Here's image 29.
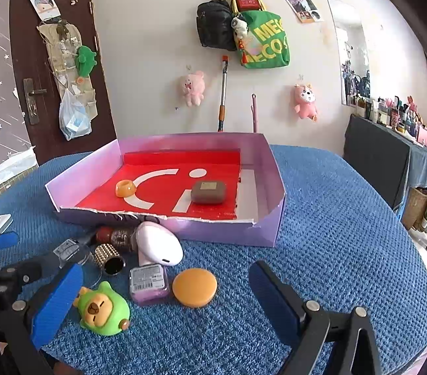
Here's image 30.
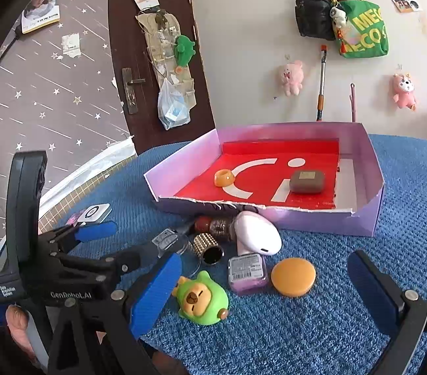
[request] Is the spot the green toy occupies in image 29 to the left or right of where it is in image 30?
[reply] left
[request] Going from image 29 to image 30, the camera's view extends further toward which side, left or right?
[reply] left
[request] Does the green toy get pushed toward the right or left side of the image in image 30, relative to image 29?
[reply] right
